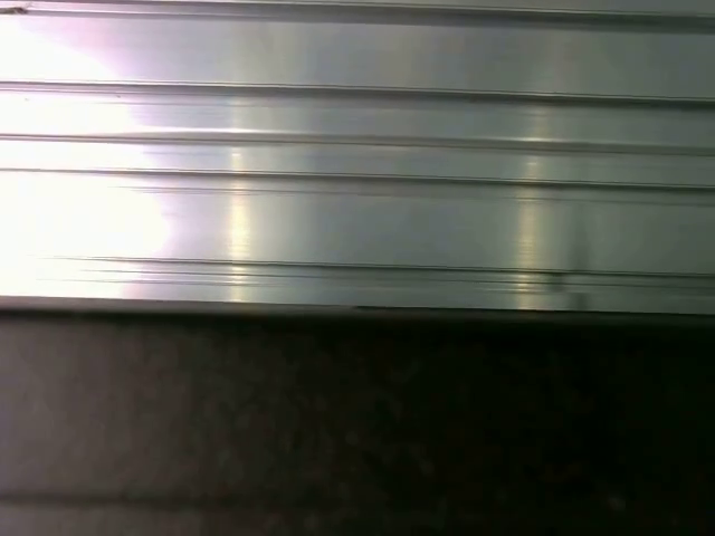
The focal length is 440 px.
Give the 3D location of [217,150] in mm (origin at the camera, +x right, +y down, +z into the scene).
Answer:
(-63, -57, 202)

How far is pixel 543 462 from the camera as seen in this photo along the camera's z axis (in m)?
0.16

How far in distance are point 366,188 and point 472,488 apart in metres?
0.13

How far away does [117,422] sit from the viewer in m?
0.17

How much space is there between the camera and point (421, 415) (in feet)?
0.54

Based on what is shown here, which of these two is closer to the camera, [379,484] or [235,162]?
[379,484]

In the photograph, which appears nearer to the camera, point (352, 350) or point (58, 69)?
point (352, 350)

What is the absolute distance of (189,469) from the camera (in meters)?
0.16

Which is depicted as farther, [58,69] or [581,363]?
[58,69]

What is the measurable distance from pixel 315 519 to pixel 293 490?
13 millimetres

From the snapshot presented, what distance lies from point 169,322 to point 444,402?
107 mm

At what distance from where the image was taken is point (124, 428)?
0.17m

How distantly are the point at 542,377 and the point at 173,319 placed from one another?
0.14 meters

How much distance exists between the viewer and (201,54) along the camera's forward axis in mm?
202

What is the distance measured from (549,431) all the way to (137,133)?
8.52 inches

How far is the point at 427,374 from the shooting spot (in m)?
0.17

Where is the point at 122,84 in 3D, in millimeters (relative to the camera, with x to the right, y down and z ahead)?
(-108, -88, 203)

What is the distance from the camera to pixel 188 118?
20.2 centimetres

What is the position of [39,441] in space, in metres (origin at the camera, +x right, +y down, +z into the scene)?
(-0.119, 0.063, 0.165)

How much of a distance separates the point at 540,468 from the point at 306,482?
3.42 inches

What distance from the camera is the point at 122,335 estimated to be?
0.548ft
